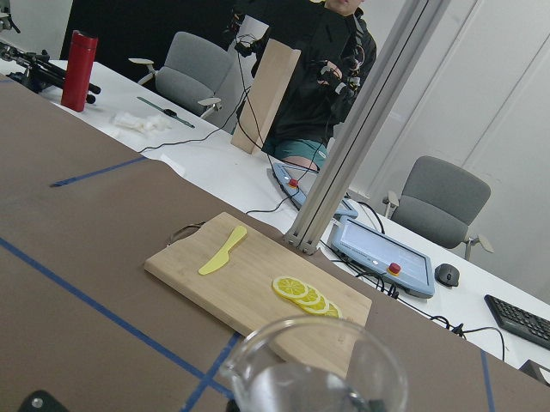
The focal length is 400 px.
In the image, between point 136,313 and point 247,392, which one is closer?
point 247,392

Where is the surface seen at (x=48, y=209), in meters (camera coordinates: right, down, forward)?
(-0.353, 0.008, 0.617)

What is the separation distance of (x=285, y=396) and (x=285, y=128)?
146.9cm

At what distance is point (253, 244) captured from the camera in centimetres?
72.6

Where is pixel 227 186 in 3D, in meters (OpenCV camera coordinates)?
(-0.143, -0.053, 1.169)

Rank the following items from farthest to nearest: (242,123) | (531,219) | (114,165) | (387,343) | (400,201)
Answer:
(531,219)
(400,201)
(242,123)
(114,165)
(387,343)

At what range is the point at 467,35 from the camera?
223.7cm

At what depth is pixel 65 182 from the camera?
69.5 cm

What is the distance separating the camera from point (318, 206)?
2.475 ft

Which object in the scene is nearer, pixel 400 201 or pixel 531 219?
pixel 400 201

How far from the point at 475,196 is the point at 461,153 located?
1.303 feet

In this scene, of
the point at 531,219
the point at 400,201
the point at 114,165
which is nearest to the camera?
the point at 114,165

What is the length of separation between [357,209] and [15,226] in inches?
41.95

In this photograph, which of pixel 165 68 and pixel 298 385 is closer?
pixel 298 385

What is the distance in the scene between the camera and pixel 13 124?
793 mm

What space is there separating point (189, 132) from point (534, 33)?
1973 millimetres

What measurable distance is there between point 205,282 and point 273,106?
3.120 ft

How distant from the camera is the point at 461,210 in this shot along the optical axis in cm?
220.4

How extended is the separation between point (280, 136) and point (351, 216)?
56.0cm

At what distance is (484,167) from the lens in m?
2.43

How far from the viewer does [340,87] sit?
51.96 inches

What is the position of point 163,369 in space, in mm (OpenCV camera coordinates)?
(-130, 192, 461)

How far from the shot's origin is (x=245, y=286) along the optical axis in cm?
61.8
